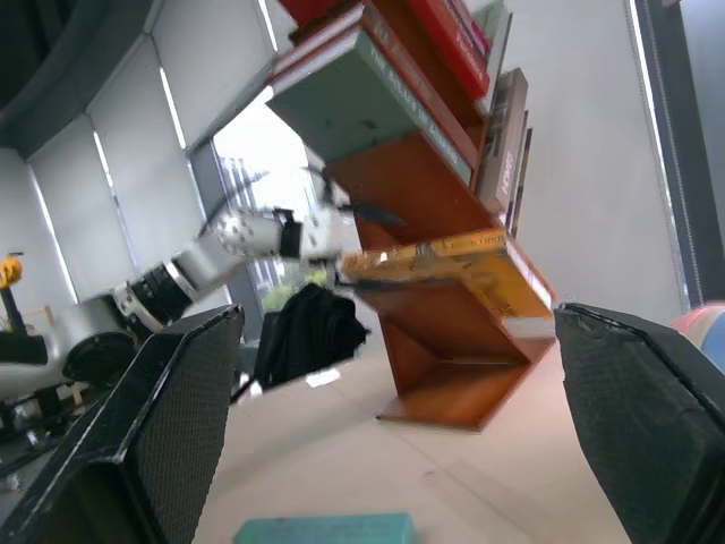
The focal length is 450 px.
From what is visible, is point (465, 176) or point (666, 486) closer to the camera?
point (666, 486)

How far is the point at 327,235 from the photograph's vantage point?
1.507 ft

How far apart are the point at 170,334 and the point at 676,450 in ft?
0.26

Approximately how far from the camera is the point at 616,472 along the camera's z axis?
0.253ft

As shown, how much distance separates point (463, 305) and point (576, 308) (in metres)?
0.45

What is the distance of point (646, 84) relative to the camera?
83.4 centimetres

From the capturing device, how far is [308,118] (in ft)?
1.51

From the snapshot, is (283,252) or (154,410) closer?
(154,410)

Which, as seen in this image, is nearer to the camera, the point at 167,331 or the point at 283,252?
the point at 167,331

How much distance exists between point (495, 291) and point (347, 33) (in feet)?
0.97

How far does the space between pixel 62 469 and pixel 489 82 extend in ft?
1.86

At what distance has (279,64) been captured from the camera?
46.5 centimetres

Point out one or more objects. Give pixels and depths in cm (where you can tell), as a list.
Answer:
- bookshelf [453, 373]
- yellow slab [453, 266]: 44.6 cm

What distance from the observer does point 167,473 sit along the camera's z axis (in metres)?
0.06

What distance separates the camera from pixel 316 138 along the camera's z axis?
0.48 m

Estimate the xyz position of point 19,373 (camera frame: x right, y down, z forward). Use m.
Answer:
(-0.298, 0.090, 0.391)

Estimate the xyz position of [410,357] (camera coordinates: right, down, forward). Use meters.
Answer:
(0.078, 0.123, 0.644)

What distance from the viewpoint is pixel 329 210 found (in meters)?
0.47
